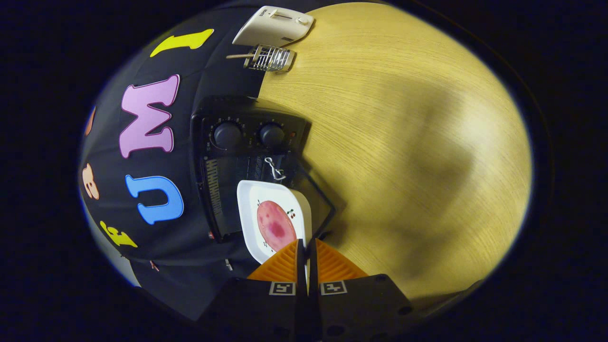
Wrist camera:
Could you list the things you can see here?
There are colorful letters on a black cloth, a black appliance with two knobs, a white dish with a pink oval item, a white object, a small metal rack-like item and a gripper over a wood-look surface.

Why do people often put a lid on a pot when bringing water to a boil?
A lid traps heat and steam, so the water boils faster and less energy is wasted.

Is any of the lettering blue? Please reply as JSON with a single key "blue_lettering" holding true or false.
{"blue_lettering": true}

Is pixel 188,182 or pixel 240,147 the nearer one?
pixel 240,147

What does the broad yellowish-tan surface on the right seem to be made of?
It seems to be made of wood or a wood-look laminate with a fine grain.

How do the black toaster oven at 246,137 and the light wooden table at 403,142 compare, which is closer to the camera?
the light wooden table

